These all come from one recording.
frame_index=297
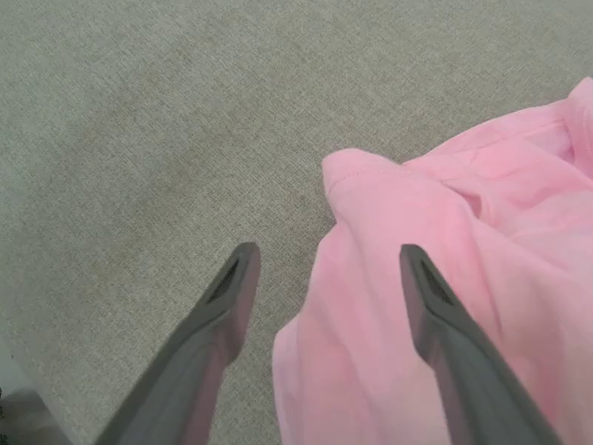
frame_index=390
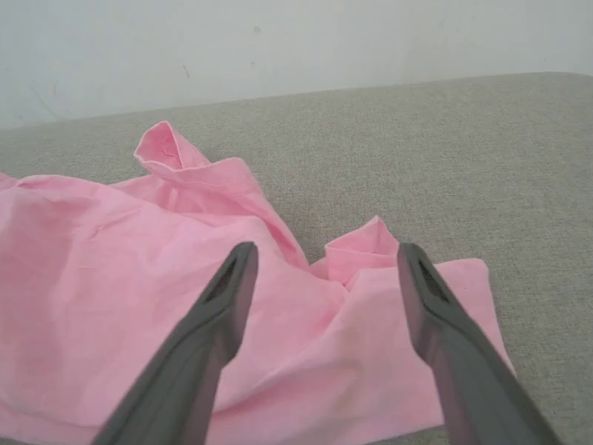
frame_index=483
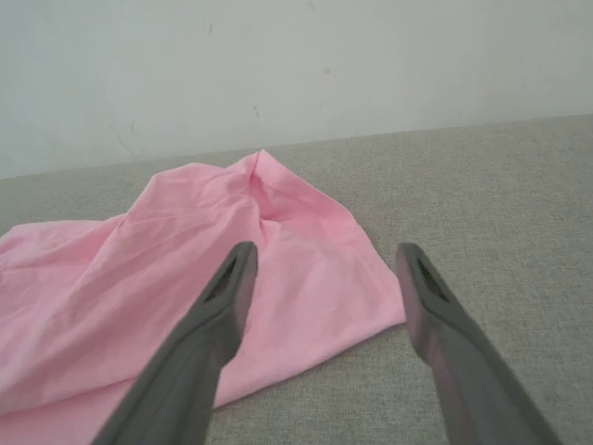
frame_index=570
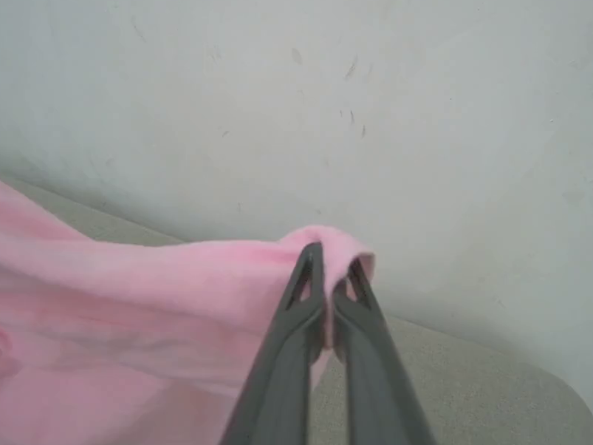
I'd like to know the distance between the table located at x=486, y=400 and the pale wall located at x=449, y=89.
approx. 356mm
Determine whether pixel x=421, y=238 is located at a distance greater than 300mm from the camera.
yep
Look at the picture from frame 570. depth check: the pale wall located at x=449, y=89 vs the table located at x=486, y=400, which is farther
the table
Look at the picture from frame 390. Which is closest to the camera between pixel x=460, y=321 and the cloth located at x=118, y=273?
pixel x=460, y=321
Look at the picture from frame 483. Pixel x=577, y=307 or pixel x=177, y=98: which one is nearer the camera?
pixel x=577, y=307
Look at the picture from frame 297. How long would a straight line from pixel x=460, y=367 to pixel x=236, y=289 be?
approx. 52mm
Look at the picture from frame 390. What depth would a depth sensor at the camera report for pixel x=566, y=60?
approx. 499mm
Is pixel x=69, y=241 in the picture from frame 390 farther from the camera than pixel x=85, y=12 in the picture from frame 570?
nope
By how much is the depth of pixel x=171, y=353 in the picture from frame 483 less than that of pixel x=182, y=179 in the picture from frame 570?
510mm
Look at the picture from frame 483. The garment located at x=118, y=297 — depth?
approx. 197mm
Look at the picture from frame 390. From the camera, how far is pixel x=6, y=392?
approx. 163mm
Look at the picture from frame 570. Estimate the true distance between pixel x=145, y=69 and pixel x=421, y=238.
approx. 425mm
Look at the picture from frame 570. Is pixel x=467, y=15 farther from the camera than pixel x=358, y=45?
nope
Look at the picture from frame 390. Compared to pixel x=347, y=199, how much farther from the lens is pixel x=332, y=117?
approx. 98mm
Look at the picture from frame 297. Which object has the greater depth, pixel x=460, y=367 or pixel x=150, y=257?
pixel x=150, y=257
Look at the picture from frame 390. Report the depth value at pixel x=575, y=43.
approx. 481mm
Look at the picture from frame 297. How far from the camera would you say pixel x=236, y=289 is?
approx. 90mm
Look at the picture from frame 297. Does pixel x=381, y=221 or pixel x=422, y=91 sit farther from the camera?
pixel x=422, y=91
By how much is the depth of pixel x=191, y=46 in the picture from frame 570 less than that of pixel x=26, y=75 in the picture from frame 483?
179mm
